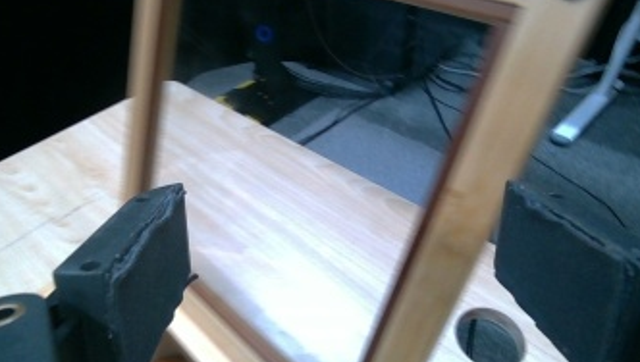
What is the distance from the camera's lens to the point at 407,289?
0.161m

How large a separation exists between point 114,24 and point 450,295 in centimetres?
131.6

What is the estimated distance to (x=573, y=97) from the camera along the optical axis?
64.70 inches

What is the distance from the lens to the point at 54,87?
1.150 m

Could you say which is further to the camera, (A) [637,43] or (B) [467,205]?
(A) [637,43]

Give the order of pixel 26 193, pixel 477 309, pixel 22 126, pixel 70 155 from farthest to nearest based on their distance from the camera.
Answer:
pixel 22 126, pixel 70 155, pixel 26 193, pixel 477 309

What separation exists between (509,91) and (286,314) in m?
0.174

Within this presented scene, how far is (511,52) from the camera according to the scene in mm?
128

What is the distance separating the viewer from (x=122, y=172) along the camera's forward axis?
18.73 inches

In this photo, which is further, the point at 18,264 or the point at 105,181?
the point at 105,181

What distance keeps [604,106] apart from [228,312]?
5.872 feet

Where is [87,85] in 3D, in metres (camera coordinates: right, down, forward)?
(-0.690, -0.283, 1.211)

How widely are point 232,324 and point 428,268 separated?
0.437ft

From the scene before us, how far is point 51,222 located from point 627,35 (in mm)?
1770

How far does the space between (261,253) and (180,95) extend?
0.119 m

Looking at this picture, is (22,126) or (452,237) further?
(22,126)

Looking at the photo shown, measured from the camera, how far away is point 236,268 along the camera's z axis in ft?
0.871

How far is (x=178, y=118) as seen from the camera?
284mm

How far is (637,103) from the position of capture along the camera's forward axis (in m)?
1.614

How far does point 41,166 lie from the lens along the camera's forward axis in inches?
19.29

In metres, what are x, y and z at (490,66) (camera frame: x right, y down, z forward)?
(0.053, -0.036, 0.132)

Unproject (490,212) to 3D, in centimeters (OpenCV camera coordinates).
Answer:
(5.6, 1.0, 14.0)

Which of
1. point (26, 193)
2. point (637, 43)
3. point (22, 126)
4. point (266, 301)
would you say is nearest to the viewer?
point (266, 301)
